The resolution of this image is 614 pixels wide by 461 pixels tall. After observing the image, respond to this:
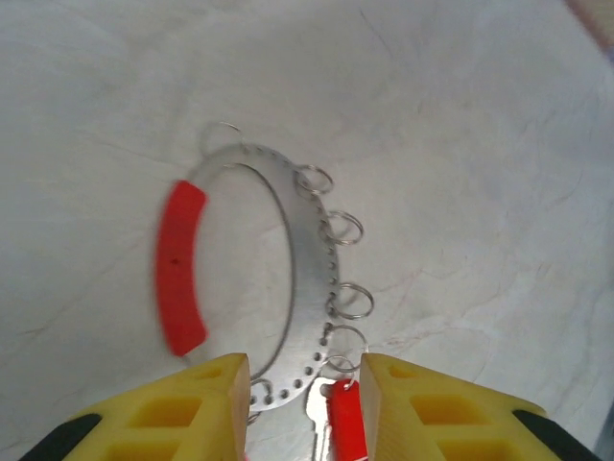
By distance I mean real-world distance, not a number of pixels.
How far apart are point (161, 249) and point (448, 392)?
5.53 inches

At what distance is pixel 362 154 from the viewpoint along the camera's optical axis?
0.790ft

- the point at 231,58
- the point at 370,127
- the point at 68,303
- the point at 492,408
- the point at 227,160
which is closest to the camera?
the point at 492,408

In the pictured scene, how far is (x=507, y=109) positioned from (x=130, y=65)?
11.47 inches

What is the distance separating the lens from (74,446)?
0.057m

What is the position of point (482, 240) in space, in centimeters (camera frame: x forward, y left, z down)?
(25.8, -12.4, 0.6)

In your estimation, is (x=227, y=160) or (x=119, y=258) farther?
(x=227, y=160)

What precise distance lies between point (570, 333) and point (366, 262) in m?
0.169

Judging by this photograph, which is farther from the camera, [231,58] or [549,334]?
[549,334]

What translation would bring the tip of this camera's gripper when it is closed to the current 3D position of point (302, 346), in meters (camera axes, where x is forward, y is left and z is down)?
(0.095, 0.000, 0.022)

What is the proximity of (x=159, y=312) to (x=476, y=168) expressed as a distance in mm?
238

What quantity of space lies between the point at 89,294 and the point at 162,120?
94 mm

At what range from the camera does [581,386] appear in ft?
0.830

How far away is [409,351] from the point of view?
0.210 meters

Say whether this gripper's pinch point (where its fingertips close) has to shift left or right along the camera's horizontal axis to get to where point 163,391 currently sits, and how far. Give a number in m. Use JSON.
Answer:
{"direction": "left", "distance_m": 0.027}

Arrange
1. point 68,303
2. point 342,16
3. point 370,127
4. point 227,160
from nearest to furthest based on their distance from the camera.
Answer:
point 68,303
point 227,160
point 370,127
point 342,16

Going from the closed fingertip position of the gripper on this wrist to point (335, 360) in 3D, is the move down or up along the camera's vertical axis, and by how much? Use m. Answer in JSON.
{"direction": "down", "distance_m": 0.031}

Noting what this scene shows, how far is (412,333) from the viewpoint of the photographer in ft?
0.704

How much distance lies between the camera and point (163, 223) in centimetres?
17.8

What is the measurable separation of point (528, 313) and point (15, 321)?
0.288 m

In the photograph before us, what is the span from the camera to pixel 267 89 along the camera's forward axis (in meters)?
0.228

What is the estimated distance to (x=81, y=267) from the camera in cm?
16.2

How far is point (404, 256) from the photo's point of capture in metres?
0.229

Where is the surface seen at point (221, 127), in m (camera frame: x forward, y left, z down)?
(0.208, 0.044, -0.058)

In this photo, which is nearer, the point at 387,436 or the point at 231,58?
the point at 387,436

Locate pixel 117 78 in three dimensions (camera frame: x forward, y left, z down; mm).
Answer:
(194, 96, -80)

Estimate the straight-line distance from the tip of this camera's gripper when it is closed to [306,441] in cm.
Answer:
10.4
